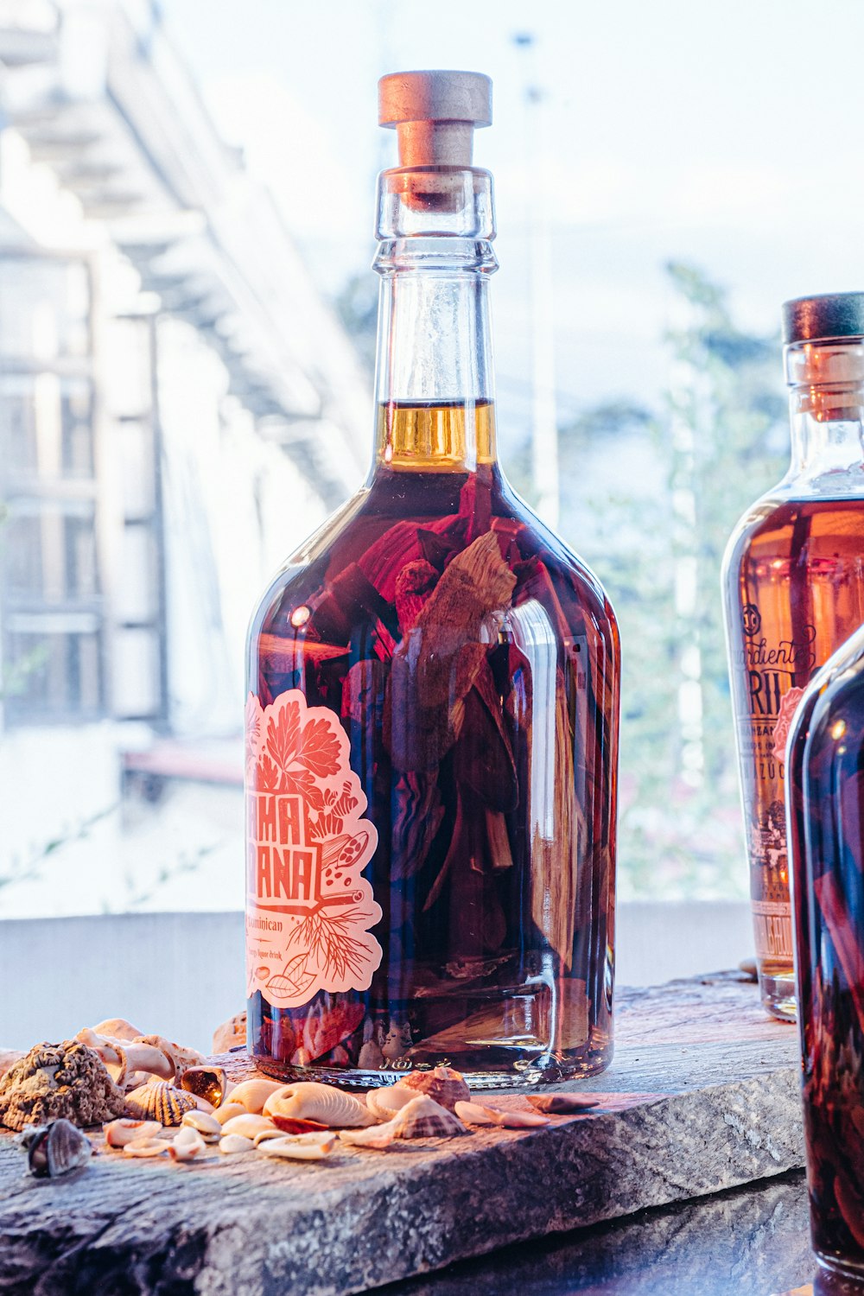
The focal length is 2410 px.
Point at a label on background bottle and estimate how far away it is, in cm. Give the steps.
Position in the image: (767, 769)
Edge pixels: (754, 603), (770, 958)
Apparent span = √((770 - 754)² + (958 - 603)²) = 355 px
Physical span ≈ 11.3 cm
Depth = focal length × physical span / apparent span = 2410 × 11.3 / 355 = 76.7 cm
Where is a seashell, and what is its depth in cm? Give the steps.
Position in the image: (409, 1125)
Edge pixels: (342, 1140), (454, 1116)
Apparent span = √((454 - 342)² + (1140 - 1116)²) = 115 px
Physical span ≈ 2.9 cm
Depth = focal length × physical span / apparent span = 2410 × 2.9 / 115 = 60.8 cm
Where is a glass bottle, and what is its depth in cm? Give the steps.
Position in the image: (433, 702)
Edge pixels: (433, 1060), (441, 73)
Apparent span = √((441 - 433)² + (1060 - 73)²) = 987 px
Physical span ≈ 26.7 cm
Depth = focal length × physical span / apparent span = 2410 × 26.7 / 987 = 65.2 cm
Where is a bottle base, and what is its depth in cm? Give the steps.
Position in the image: (470, 1076)
Edge pixels: (258, 1068), (607, 1065)
Apparent span = √((607 - 258)² + (1068 - 1065)²) = 349 px
Physical span ≈ 9.5 cm
Depth = focal length × physical span / apparent span = 2410 × 9.5 / 349 = 65.6 cm
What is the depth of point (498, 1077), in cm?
64.6
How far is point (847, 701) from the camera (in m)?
0.56
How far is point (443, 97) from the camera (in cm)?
66.0
